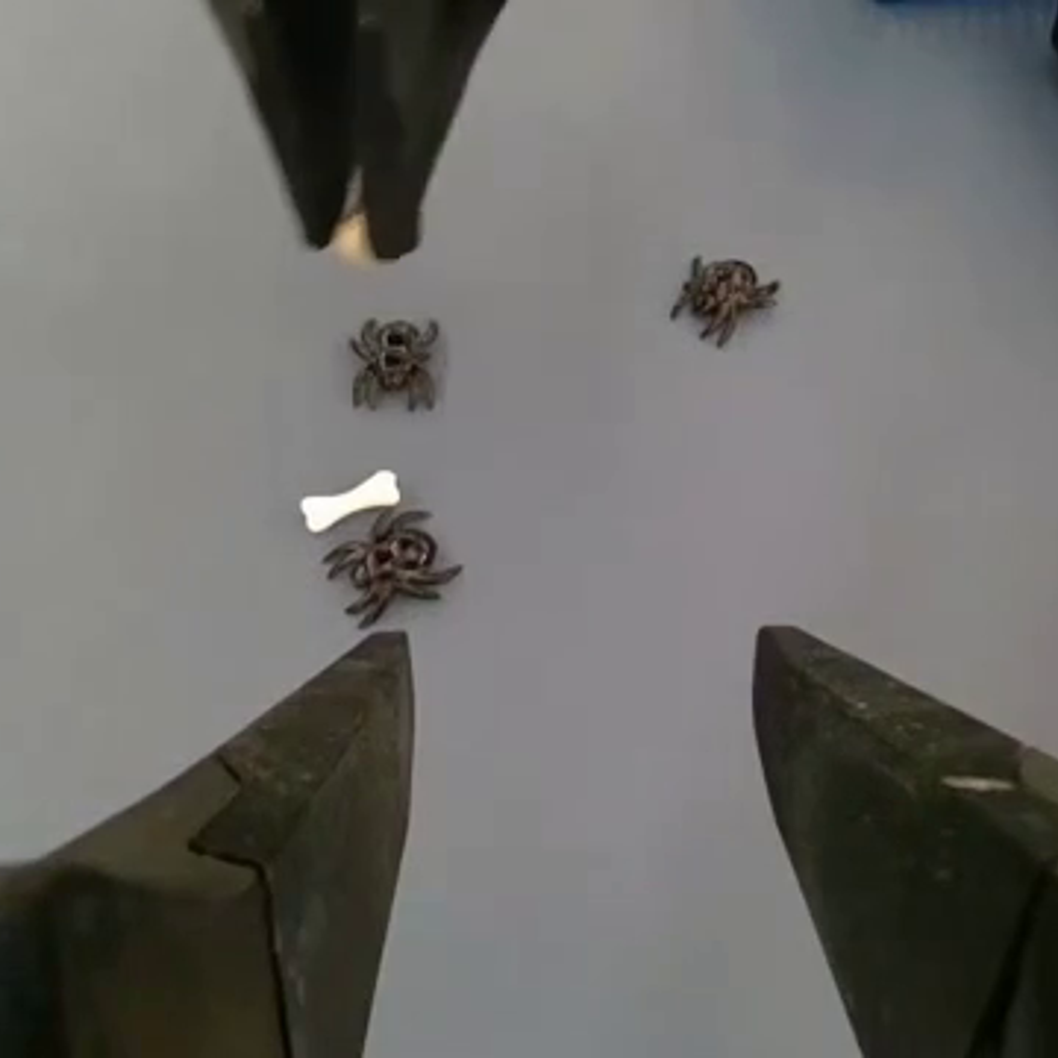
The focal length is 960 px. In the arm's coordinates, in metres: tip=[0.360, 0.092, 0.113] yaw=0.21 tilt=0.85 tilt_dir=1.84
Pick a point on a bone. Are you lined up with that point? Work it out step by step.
Bone: at (348, 506)
Spot straight below the gripper: (572, 854)
Gap right in the image ≈ -0.055 m
Gap up in the image ≈ 0.084 m
Image right, in the arm's axes = (cos(yaw), sin(yaw)) = (cos(0.21), sin(0.21)) = (0.978, 0.208)
Image up, in the arm's axes = (-sin(yaw), cos(yaw)) = (-0.208, 0.978)
Move = gap right × image right + gap up × image up = -0.055 × (0.978, 0.208) + 0.084 × (-0.208, 0.978) = (-0.071, 0.071) m
Target = tip + move = (0.360, 0.092) + (-0.071, 0.071) = (0.289, 0.163) m
Length of the move = √((-0.071)² + 0.071²) = 0.100 m
Lined up (within 0.02 m)? 0.100 ≥ 0.02, so no
